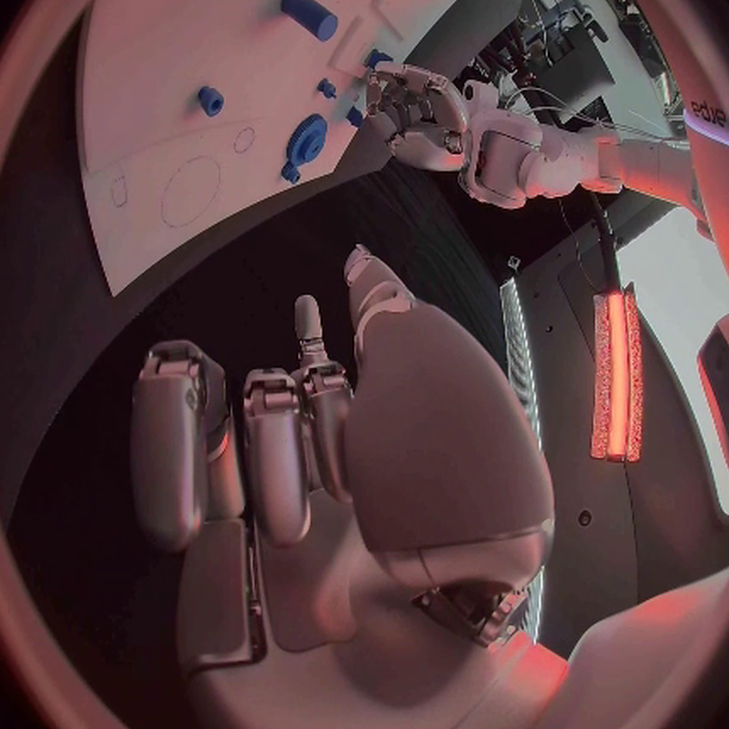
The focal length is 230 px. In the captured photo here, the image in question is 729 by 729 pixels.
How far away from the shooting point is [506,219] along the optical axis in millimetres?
2145

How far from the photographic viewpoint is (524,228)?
2089 millimetres

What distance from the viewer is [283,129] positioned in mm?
187

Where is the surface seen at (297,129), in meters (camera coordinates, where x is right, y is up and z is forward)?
(-0.079, 0.215, 0.201)

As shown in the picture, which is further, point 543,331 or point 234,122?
point 543,331

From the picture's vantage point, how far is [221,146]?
137 mm

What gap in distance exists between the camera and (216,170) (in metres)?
0.153

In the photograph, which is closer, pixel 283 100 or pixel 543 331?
pixel 283 100

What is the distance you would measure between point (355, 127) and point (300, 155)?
14.3cm

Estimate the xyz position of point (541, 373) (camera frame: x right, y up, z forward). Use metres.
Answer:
(1.364, -0.077, 1.441)

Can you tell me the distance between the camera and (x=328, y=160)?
32.5cm

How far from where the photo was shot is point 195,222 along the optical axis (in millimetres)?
178

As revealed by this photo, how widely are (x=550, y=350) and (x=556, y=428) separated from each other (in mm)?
603

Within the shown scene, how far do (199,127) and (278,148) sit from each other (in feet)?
0.394

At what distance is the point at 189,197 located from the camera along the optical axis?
146 mm

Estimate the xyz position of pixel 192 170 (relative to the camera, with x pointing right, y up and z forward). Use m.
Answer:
(-0.144, 0.125, 0.129)

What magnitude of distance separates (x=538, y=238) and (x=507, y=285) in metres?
0.618

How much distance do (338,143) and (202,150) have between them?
25.4 cm

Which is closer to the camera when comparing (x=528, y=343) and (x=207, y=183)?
(x=207, y=183)

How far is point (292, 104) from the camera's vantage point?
16.4 cm

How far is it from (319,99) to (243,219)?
0.170 meters
